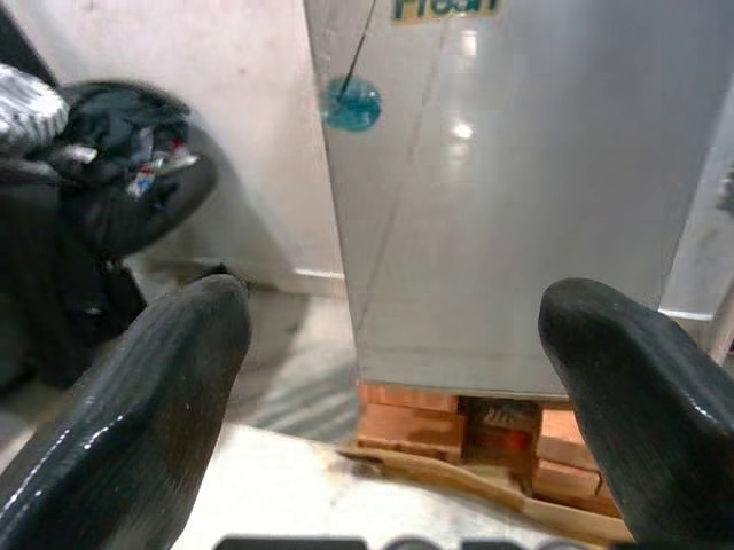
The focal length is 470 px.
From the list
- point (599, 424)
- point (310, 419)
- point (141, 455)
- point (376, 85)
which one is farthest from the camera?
point (310, 419)

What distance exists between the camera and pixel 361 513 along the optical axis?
849mm

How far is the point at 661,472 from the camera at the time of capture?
68 mm

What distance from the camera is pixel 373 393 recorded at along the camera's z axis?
0.956 metres

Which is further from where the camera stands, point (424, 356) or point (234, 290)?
point (424, 356)

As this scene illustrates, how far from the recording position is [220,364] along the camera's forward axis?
0.275ft

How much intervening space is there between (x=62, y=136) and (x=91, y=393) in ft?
3.632

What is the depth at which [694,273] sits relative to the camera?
54.2 cm

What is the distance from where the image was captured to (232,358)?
0.091m

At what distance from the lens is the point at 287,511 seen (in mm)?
857

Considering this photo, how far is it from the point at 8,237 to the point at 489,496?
101.3 cm

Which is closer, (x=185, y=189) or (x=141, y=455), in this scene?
(x=141, y=455)

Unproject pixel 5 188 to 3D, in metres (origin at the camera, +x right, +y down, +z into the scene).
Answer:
(-0.645, -0.158, 0.817)

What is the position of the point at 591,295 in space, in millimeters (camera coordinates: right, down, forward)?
(43, 3, 90)

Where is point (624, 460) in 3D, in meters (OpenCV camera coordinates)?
(0.042, 0.030, 0.076)

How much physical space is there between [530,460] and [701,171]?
595 millimetres

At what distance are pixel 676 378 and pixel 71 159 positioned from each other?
1058 millimetres

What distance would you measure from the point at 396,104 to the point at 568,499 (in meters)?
0.730

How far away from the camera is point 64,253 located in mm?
931

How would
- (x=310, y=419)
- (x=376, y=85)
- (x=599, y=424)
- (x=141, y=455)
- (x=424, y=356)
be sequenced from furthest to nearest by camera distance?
(x=310, y=419) → (x=424, y=356) → (x=376, y=85) → (x=599, y=424) → (x=141, y=455)

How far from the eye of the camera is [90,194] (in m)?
0.889
